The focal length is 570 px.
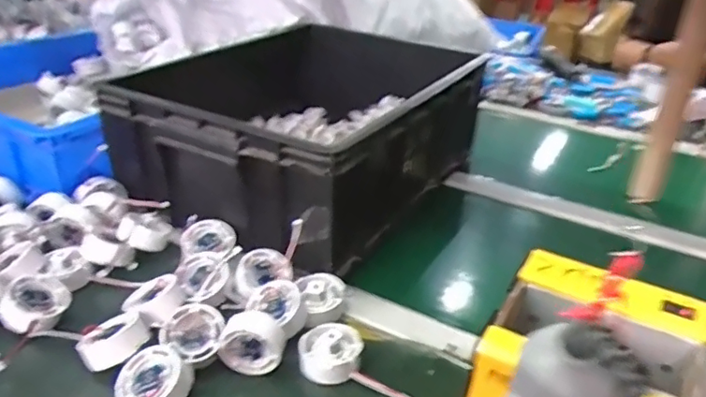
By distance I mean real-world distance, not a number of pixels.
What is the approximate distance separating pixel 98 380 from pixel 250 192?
0.233m

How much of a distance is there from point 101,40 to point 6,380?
83.1 centimetres

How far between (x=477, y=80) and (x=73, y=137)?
56.6 centimetres

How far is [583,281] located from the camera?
1.318 ft

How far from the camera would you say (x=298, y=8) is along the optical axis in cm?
103.7

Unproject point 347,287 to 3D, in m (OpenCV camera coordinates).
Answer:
(-0.005, 0.094, 0.599)

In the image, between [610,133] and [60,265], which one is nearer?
[60,265]

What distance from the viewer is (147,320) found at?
0.510 m

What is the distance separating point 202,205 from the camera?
2.211 ft

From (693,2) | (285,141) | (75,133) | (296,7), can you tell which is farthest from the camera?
(693,2)

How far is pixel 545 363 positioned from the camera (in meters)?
0.187

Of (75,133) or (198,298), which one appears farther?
(75,133)

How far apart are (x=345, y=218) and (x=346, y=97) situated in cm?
50.4

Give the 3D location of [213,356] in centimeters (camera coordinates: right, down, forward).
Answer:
(-12.6, 14.3, 51.5)

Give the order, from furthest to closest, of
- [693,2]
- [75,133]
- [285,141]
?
[693,2] → [75,133] → [285,141]

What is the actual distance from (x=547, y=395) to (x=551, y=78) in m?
1.211

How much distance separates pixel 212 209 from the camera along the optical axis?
2.221 feet

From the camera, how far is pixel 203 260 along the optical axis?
0.607 meters

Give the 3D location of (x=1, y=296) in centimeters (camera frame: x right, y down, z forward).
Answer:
(-35.4, 9.8, 57.0)

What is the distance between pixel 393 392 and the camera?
0.499m

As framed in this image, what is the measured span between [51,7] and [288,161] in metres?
1.296

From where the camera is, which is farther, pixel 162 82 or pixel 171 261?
pixel 162 82

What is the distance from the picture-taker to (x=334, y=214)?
0.587m
